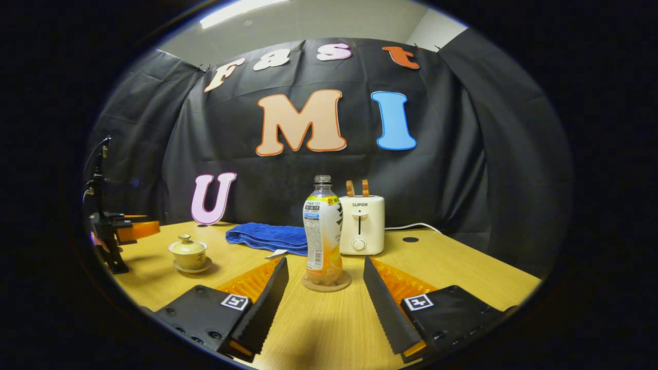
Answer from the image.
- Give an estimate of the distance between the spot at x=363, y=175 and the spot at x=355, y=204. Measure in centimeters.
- 27.6 centimeters
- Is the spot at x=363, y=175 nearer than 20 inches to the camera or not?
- no
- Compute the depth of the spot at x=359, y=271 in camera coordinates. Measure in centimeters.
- 30.5 centimeters
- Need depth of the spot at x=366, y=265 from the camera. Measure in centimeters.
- 13.9 centimeters
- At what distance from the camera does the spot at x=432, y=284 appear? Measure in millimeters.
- 206 millimeters
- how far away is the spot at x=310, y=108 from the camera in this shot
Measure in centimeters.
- 59.8 centimeters
